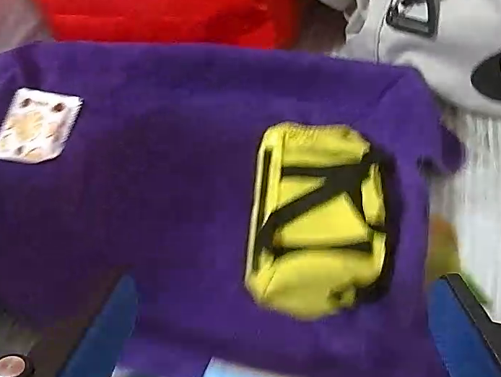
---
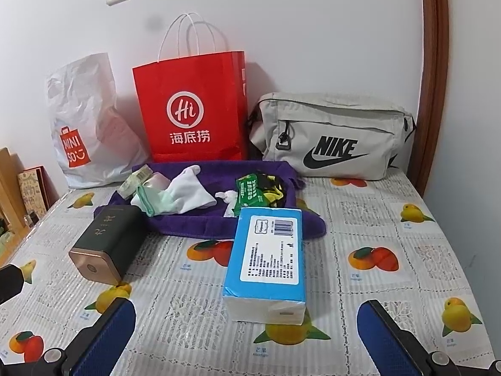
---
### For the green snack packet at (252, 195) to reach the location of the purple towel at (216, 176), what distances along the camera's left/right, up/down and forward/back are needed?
Left by 0.076 meters, then up by 0.057 meters, then forward by 0.125 meters

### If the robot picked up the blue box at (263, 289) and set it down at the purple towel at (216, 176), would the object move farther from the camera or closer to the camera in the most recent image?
Farther

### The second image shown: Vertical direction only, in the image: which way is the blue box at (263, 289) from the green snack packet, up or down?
Down

